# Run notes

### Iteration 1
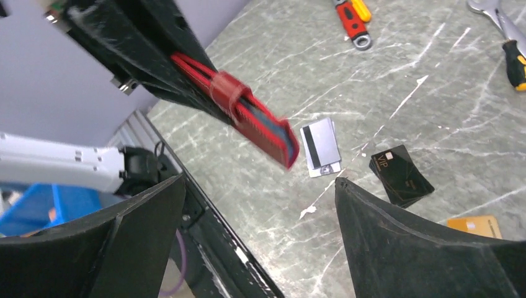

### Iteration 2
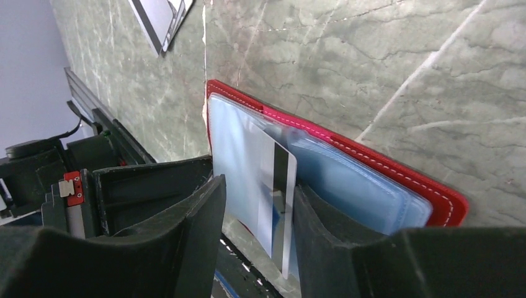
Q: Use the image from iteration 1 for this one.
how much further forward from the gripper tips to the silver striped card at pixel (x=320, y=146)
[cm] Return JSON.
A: {"result_cm": 23.3}
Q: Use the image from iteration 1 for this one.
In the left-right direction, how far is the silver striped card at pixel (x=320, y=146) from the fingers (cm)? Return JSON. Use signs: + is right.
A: {"right_cm": 9.9}

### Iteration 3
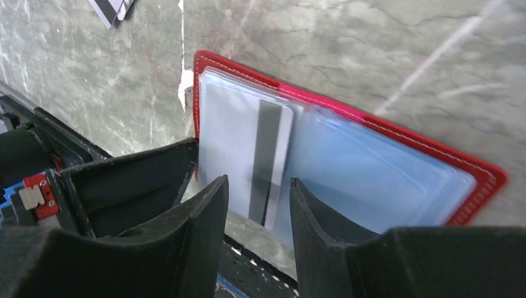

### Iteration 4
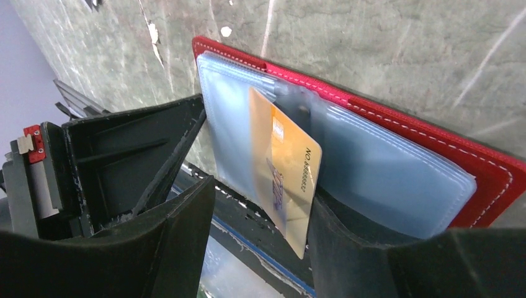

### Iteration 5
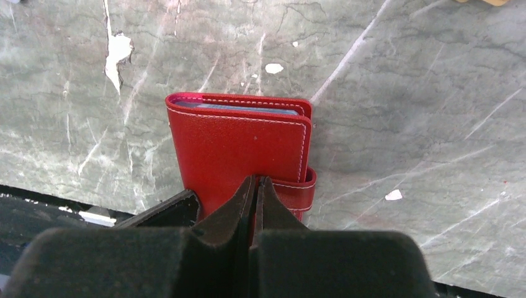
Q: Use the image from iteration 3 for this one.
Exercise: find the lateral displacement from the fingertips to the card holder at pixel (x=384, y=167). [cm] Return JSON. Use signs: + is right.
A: {"right_cm": 6.0}
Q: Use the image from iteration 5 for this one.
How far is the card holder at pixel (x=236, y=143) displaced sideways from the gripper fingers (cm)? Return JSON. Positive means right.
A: {"right_cm": -1.1}
